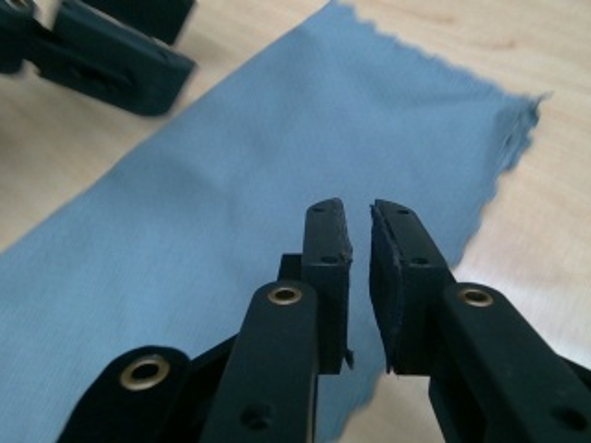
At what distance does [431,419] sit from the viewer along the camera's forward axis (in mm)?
114

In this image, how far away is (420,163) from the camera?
157 mm

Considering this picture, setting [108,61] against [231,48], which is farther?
[231,48]

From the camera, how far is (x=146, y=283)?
5.66 inches

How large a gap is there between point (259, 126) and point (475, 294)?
132mm

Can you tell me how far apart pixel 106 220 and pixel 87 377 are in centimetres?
5.7

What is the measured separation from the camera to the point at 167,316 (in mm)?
137

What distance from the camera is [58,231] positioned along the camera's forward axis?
15.9cm

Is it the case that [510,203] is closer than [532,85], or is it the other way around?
[510,203]

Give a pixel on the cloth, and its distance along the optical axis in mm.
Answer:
(231, 205), 155 mm

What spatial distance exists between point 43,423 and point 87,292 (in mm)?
41

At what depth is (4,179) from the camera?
0.176 metres

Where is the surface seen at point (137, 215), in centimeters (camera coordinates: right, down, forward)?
(-6.0, -0.2, 15.8)

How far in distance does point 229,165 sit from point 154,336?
0.230ft

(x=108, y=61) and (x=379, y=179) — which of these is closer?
(x=108, y=61)

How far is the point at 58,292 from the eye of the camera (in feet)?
0.481

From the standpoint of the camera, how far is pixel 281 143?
0.555ft

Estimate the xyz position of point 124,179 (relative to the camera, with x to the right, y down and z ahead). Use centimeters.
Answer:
(-6.9, -1.7, 16.7)
